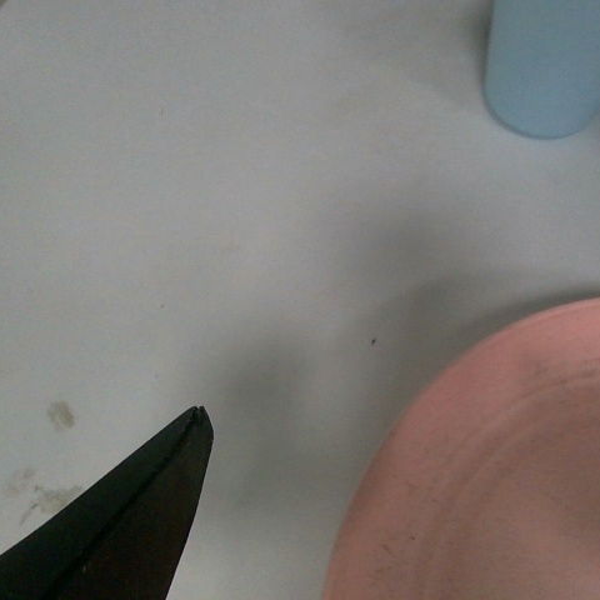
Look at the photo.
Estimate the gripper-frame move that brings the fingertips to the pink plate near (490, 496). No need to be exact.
Right 4 centimetres, down 7 centimetres and forward 4 centimetres.
